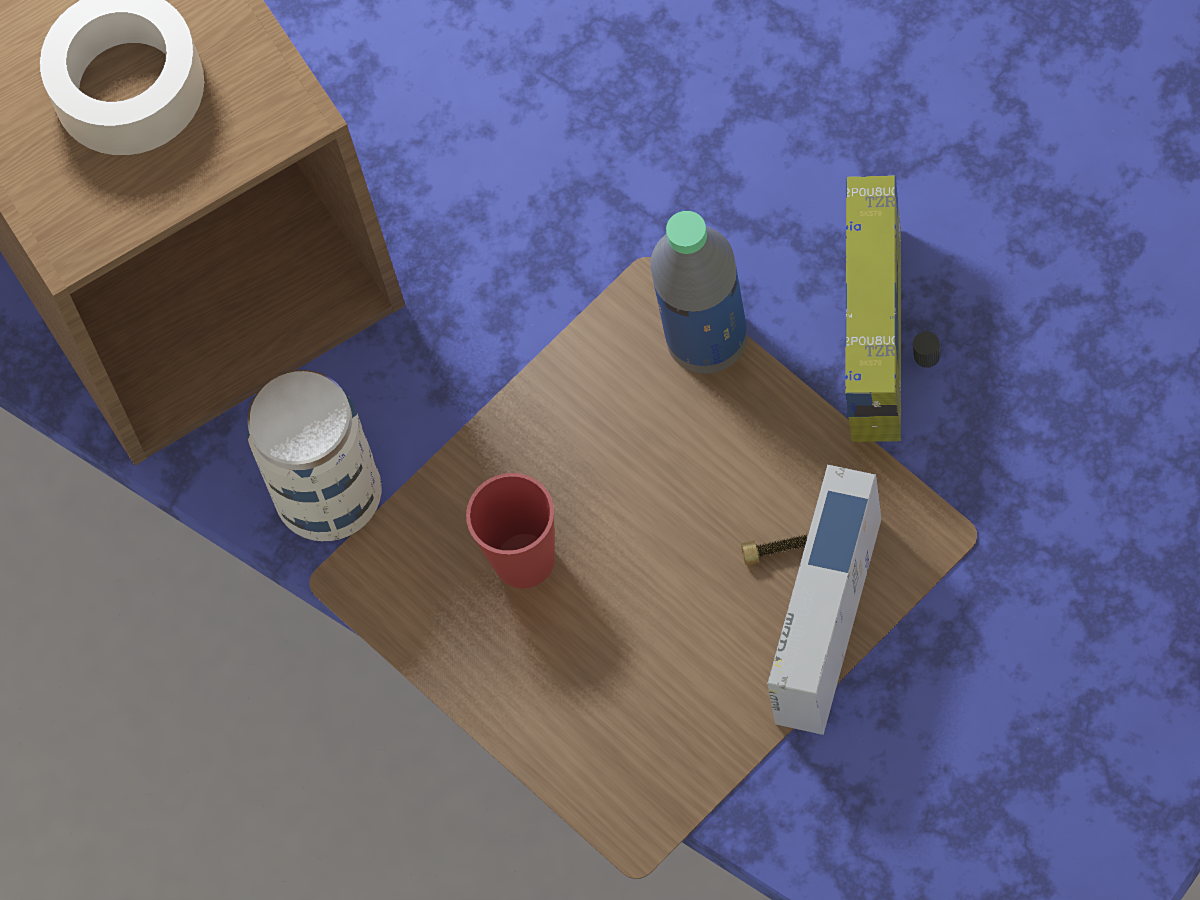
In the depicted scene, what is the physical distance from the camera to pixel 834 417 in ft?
12.33

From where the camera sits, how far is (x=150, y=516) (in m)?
4.81

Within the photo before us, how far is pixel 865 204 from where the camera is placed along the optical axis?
146.69 inches

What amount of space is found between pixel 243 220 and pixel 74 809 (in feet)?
3.30

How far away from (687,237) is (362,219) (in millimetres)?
260

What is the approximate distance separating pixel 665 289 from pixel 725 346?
0.349 feet

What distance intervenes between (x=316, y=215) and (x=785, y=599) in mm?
511

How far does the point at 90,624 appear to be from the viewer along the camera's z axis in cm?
476.6

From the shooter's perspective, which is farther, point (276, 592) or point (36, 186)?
point (276, 592)

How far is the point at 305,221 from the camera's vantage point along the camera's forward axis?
3866 mm

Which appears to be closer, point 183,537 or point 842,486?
point 842,486

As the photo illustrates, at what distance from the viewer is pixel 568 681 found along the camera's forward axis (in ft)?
12.11

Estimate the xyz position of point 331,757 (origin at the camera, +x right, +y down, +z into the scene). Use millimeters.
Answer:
(-263, 302, 4682)

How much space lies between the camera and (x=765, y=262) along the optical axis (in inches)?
150.43

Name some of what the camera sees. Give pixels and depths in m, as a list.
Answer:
- box [825,600]: 3.600 m

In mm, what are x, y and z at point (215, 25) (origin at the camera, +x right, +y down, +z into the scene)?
(-290, -320, 3598)

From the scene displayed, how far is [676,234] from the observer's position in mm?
3620
